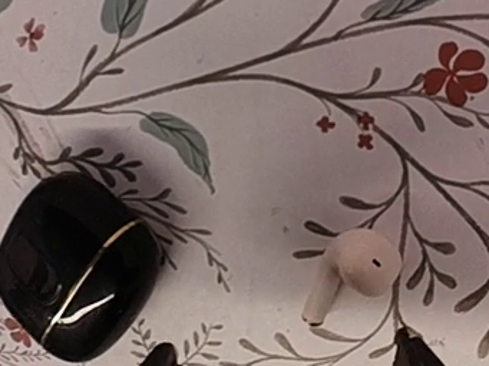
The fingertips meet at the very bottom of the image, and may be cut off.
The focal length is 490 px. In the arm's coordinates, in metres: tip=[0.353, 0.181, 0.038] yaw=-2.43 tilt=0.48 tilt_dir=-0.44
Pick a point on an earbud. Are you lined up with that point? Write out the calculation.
Earbud: at (360, 259)
Where the gripper would land: (310, 309)
Offset right in the picture ≈ 0.013 m
Offset up in the picture ≈ 0.017 m
Picture right, in the arm's axes = (cos(yaw), sin(yaw)) = (cos(-2.43), sin(-2.43)) = (-0.757, -0.653)
Picture up, in the arm's axes = (-sin(yaw), cos(yaw)) = (0.653, -0.757)
Move = offset right × picture right + offset up × picture up = 0.013 × (-0.757, -0.653) + 0.017 × (0.653, -0.757) = (0.001, -0.021) m
Goal = tip + move = (0.353, 0.181) + (0.001, -0.021) = (0.354, 0.160) m
Length of the move = √(0.001² + (-0.021)²) = 0.021 m
Lined up (within 0.02 m)? 0.021 ≥ 0.02, so no
